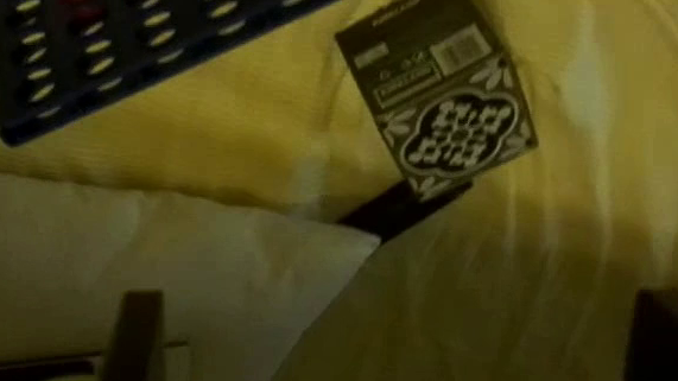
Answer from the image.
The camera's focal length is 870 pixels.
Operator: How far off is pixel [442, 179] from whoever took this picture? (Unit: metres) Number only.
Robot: 0.748
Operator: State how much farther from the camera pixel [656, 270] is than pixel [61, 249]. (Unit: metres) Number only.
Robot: 0.434
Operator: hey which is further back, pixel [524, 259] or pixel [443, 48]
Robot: pixel [524, 259]
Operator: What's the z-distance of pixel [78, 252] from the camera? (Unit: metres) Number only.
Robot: 0.693
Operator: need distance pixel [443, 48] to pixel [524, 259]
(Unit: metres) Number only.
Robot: 0.417
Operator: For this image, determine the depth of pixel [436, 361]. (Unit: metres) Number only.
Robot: 1.151
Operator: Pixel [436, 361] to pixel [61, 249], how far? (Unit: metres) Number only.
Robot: 0.608
